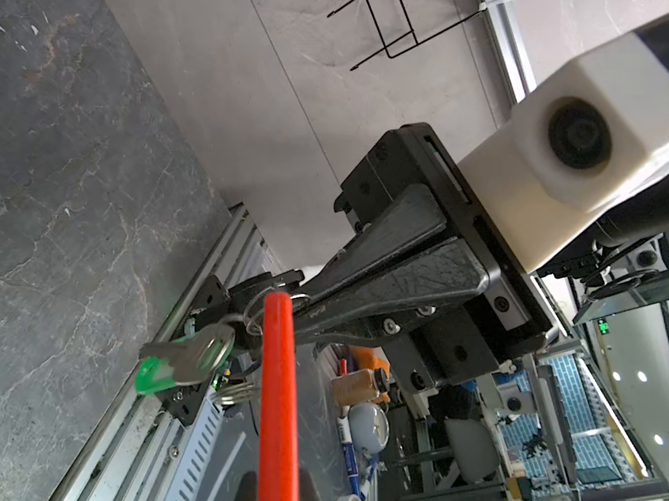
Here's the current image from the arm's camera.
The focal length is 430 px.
> How far does pixel (576, 184) lie from the point of view of this shot? Answer in cm. Leave out the unit.
13.0
> What is the distance between the camera and pixel (104, 238)? Answer in cm. Leave out the unit.
42.5
> Work out how far pixel (503, 270) is from the camera's viewpoint. Answer in cm. Leave out the unit.
18.2
> distance camera pixel (53, 187)
Answer in cm. Leave out the unit.
38.2
> What's the range from the camera to pixel (400, 251)? Answer in cm. Leave out the unit.
16.1
